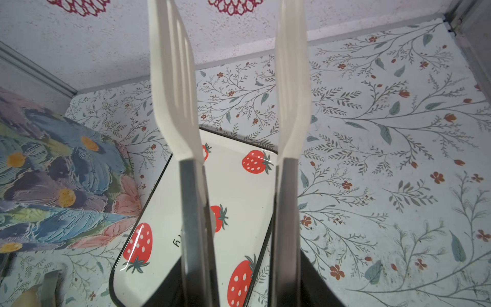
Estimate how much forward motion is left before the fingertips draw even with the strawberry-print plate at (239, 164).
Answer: 9.7 in
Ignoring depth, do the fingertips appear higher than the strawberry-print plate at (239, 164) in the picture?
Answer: no
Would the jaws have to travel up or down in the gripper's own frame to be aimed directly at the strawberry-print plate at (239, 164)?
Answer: down
